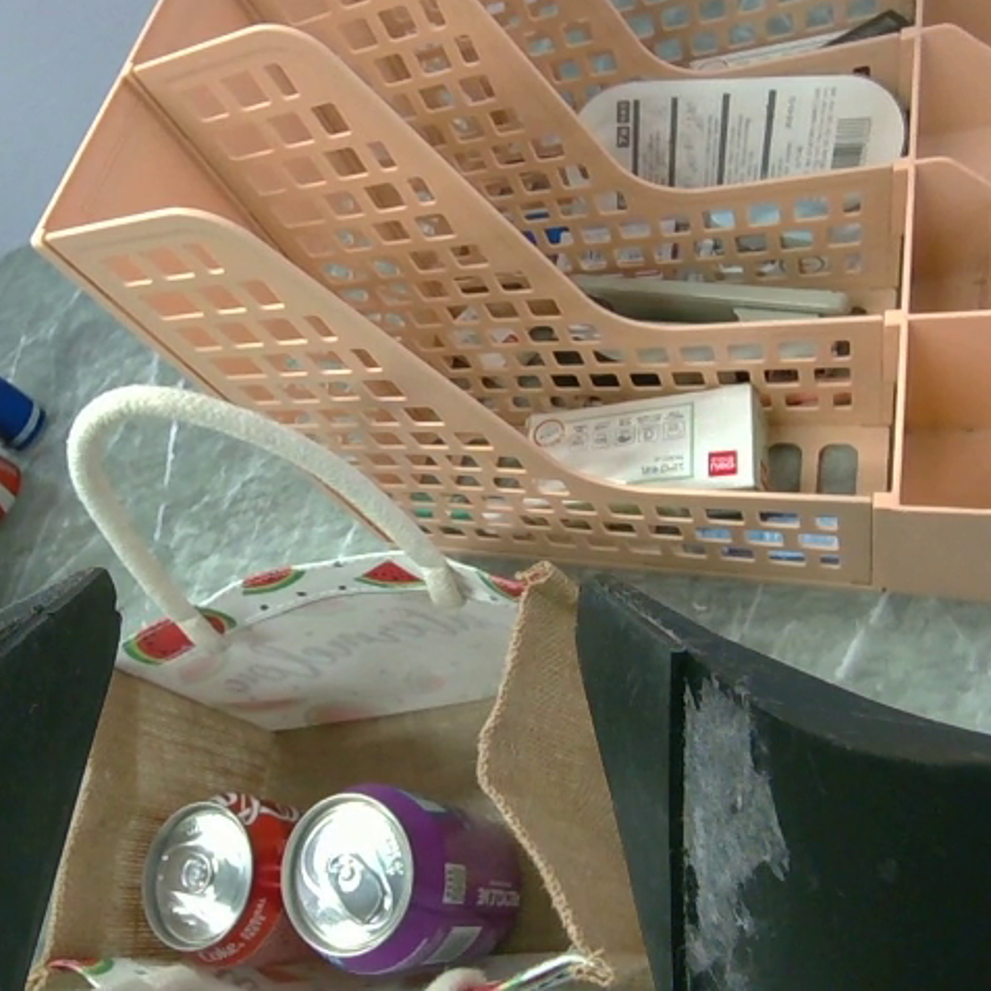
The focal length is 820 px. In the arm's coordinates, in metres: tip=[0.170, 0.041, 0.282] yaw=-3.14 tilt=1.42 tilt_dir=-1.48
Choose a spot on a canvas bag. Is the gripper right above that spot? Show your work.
Canvas bag: pixel (512, 753)
Spot straight below the gripper: (662, 792)
Gap right in the image ≈ -0.019 m
Gap up in the image ≈ -0.006 m (measured parallel to the ground, though from here the point appears above the landing spot)
Image right, in the arm's axes = (cos(yaw), sin(yaw)) = (cos(-3.14), sin(-3.14)) = (-1.000, -0.002)
Image up, in the arm's axes = (-sin(yaw), cos(yaw)) = (0.002, -1.000)
Move = gap right × image right + gap up × image up = -0.019 × (-1.000, -0.002) + (-0.006) × (0.002, -1.000) = (0.019, 0.006) m
New position = tip + move = (0.170, 0.041) + (0.019, 0.006) = (0.189, 0.047) m
Length of the move = √(0.019² + 0.006²) = 0.01992 m
Lined up (within 0.02 m)? 0.01992 < 0.02, so yes
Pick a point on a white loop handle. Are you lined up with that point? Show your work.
White loop handle: pixel (138, 399)
Spot straight below the gripper: (662, 792)
Gap right in the image ≈ -0.088 m
Gap up in the image ≈ 0.082 m
Image right, in the arm's axes = (cos(yaw), sin(yaw)) = (cos(-3.14), sin(-3.14)) = (-1.000, -0.002)
Image up, in the arm's axes = (-sin(yaw), cos(yaw)) = (0.002, -1.000)
Move = gap right × image right + gap up × image up = -0.088 × (-1.000, -0.002) + 0.082 × (0.002, -1.000) = (0.088, -0.082) m
New position = tip + move = (0.170, 0.041) + (0.088, -0.082) = (0.258, -0.041) m
Length of the move = √(0.088² + (-0.082)²) = 0.120 m
Lined up (within 0.02 m)? 0.120 ≥ 0.02, so no
